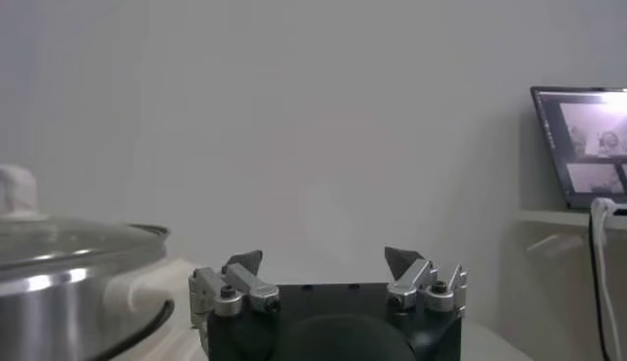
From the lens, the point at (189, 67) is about 63.8 centimeters away.
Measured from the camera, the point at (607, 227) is 45.3 centimeters away.
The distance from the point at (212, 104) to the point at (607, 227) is 68.3 centimeters.
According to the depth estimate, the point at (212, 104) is 64.1 centimeters from the camera.
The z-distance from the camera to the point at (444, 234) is 66.1 centimeters.
